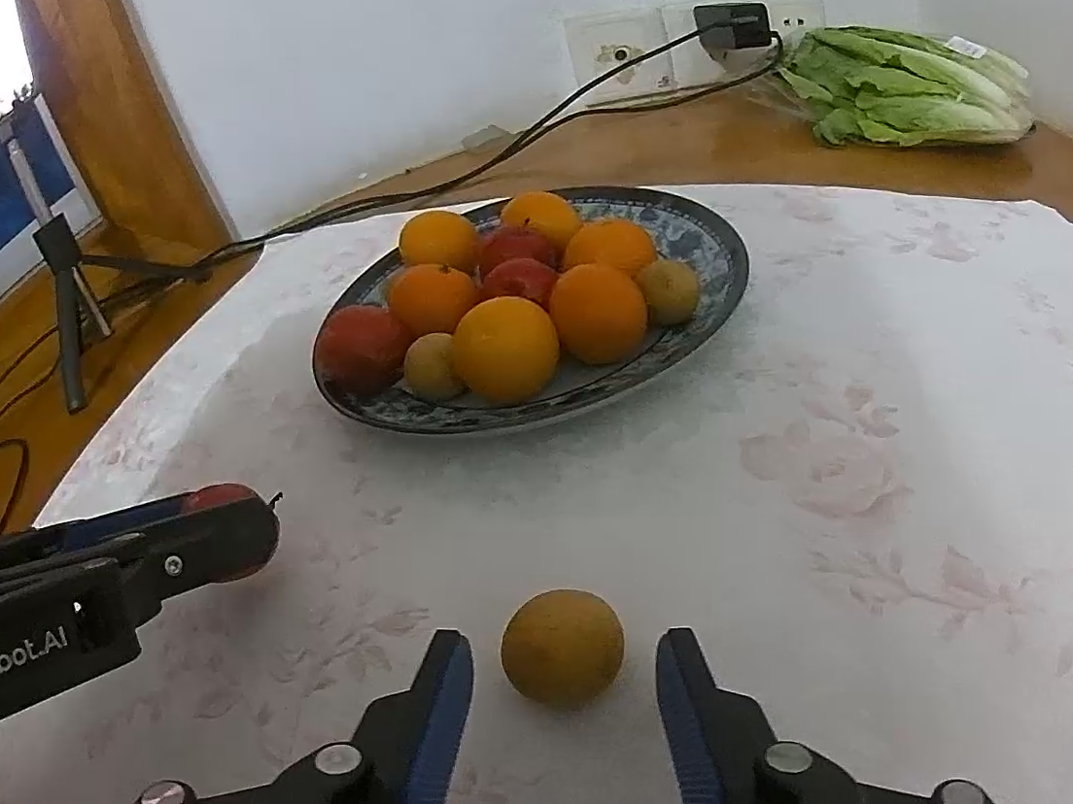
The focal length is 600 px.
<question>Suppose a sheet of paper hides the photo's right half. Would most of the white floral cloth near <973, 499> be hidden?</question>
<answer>yes</answer>
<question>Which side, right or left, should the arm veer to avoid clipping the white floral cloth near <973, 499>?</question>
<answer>left</answer>
